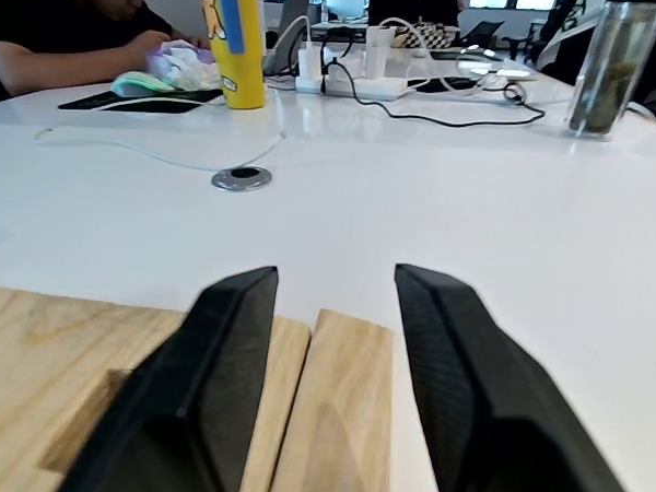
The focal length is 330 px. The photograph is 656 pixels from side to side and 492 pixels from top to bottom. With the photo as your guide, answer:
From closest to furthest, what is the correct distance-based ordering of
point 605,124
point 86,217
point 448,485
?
point 448,485, point 86,217, point 605,124

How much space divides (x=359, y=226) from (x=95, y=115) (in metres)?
0.526

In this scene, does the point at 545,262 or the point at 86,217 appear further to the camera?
the point at 86,217

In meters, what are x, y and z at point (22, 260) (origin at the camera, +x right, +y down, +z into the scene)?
(-0.203, 0.010, 0.218)

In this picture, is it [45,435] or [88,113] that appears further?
[88,113]

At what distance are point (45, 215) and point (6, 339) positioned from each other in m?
0.175

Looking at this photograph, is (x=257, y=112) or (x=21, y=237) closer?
(x=21, y=237)

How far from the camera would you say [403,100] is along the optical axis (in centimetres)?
64.6

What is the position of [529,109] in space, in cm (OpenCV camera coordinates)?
(33.7, -22.7, 57.2)

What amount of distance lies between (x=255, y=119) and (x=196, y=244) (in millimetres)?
350

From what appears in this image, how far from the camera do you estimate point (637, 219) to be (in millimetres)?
260

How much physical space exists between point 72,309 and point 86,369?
3.9 centimetres

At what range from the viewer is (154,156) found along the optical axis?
383 millimetres

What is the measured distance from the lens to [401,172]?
348 mm

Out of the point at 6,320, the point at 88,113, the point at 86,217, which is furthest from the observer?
the point at 88,113

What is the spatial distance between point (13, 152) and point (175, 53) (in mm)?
437

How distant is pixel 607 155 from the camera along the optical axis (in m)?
0.385

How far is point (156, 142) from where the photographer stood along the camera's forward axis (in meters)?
0.428

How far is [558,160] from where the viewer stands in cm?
37.4

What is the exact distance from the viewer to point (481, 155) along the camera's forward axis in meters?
0.387

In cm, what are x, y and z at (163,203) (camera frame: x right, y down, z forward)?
(-14.2, -3.6, 28.9)

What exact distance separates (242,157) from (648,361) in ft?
1.220

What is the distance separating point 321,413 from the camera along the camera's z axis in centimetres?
11.4
